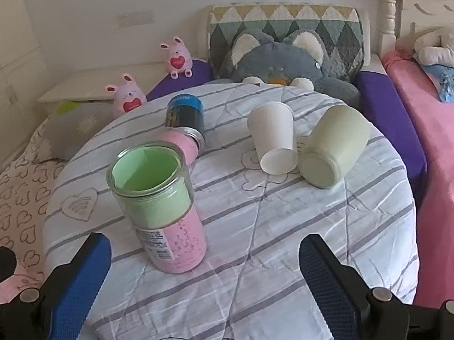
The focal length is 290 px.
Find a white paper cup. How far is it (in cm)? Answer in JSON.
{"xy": [274, 138], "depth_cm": 36.2}
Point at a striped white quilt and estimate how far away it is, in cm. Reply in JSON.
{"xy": [255, 262], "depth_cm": 28.2}
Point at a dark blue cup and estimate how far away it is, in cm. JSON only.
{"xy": [185, 111], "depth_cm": 44.4}
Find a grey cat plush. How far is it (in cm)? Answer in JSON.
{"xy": [283, 65], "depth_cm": 97.5}
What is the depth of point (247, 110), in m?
0.53
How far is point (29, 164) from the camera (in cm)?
131.8
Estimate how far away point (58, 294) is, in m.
0.07
